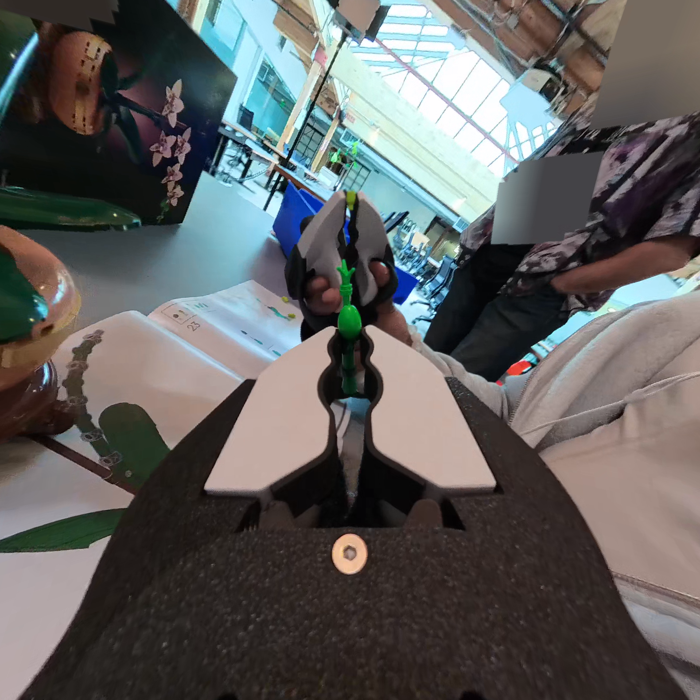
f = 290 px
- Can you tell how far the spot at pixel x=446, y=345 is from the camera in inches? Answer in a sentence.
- It's roughly 41.3 inches from the lens.
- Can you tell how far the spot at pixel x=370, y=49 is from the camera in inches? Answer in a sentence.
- It's roughly 193.3 inches from the lens.
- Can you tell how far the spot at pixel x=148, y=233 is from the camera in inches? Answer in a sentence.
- It's roughly 13.0 inches from the lens.
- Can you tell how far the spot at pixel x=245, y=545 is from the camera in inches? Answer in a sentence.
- It's roughly 2.0 inches from the lens.
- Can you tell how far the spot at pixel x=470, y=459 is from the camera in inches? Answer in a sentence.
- It's roughly 2.7 inches from the lens.
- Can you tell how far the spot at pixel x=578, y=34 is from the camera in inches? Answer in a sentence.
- It's roughly 109.4 inches from the lens.
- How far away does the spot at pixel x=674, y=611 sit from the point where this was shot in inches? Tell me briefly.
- Roughly 6.2 inches.
